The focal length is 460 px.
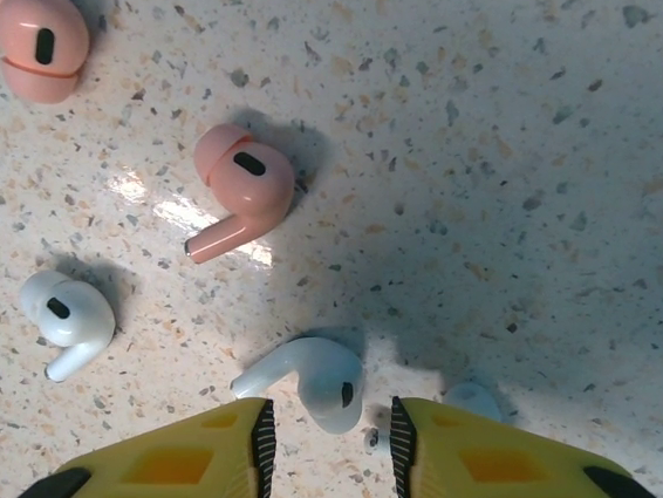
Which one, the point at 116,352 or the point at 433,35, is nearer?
the point at 433,35

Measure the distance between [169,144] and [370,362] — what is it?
66 millimetres

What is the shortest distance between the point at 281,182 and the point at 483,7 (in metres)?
0.05

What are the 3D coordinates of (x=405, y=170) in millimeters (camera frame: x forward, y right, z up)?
(91, 15, 16)

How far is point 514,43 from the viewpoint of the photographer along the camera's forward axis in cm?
8.1

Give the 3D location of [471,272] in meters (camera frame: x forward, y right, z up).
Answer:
(0.096, 0.029, -0.005)

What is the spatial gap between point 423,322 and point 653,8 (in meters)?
0.07

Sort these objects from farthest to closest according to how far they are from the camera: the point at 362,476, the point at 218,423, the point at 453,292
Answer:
the point at 362,476
the point at 453,292
the point at 218,423

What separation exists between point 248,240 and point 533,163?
5.9 cm

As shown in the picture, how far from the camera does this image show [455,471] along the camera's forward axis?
0.06 metres

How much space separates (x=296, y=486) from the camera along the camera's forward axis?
0.12 metres

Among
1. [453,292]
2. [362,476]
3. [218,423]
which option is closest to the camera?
[218,423]

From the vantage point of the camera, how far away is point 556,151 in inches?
3.36

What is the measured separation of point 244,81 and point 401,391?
7.7 cm

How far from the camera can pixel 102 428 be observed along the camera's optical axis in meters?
0.13

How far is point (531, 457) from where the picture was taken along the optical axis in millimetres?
65

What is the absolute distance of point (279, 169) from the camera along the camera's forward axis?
8.4 cm

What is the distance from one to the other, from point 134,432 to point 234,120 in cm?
9.3

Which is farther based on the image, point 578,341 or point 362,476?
point 362,476

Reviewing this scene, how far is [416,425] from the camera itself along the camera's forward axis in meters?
0.07

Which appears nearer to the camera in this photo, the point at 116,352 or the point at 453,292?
the point at 453,292

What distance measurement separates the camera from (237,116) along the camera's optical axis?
0.307 ft

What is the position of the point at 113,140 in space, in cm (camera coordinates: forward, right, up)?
(10.0, -4.8, 2.4)
